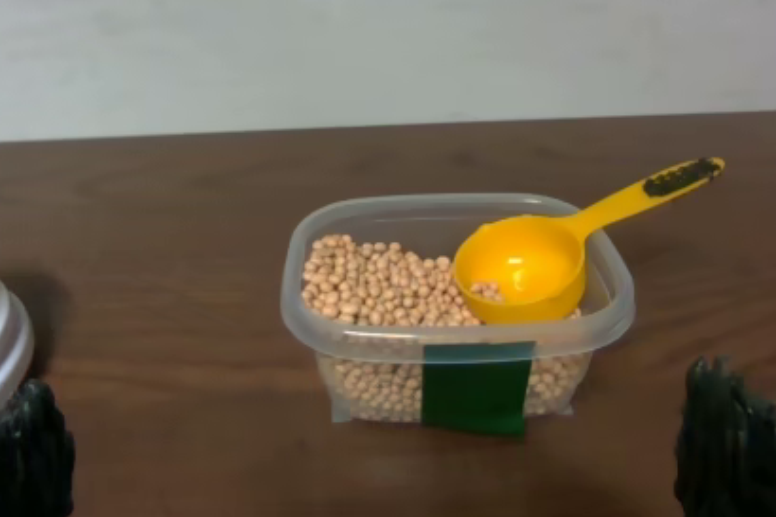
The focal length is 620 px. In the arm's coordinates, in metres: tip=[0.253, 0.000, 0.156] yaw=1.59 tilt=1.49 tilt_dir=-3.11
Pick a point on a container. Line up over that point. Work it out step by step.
Container: pixel (371, 358)
Going straight down, the gripper lands: below the picture
Gap right in the picture ≈ -0.002 m
Gap up in the picture ≈ 0.126 m
Picture right, in the arm's axes = (cos(yaw), sin(yaw)) = (cos(1.59), sin(1.59)) = (-0.019, 1.000)
Picture up, in the arm's axes = (-sin(yaw), cos(yaw)) = (-1.000, -0.019)
Move = gap right × picture right + gap up × picture up = -0.002 × (-0.019, 1.000) + 0.126 × (-1.000, -0.019) = (-0.126, -0.004) m
Goal = tip + move = (0.253, 0.000) + (-0.126, -0.004) = (0.127, -0.004) m
Distance to move = √((-0.126)² + (-0.004)²) = 0.126 m
Already lined up (within 0.02 m)? 0.126 ≥ 0.02, so no
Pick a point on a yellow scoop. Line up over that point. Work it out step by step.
Yellow scoop: pixel (523, 252)
Going straight down, the gripper lands: below the picture
Gap right in the picture ≈ 0.078 m
Gap up in the picture ≈ 0.209 m
Picture right, in the arm's axes = (cos(yaw), sin(yaw)) = (cos(1.59), sin(1.59)) = (-0.019, 1.000)
Picture up, in the arm's axes = (-sin(yaw), cos(yaw)) = (-1.000, -0.019)
Move = gap right × picture right + gap up × picture up = 0.078 × (-0.019, 1.000) + 0.209 × (-1.000, -0.019) = (-0.210, 0.074) m
Goal = tip + move = (0.253, 0.000) + (-0.210, 0.074) = (0.043, 0.074) m
Distance to move = √((-0.210)² + 0.074²) = 0.223 m
Already lined up (within 0.02 m)? 0.223 ≥ 0.02, so no
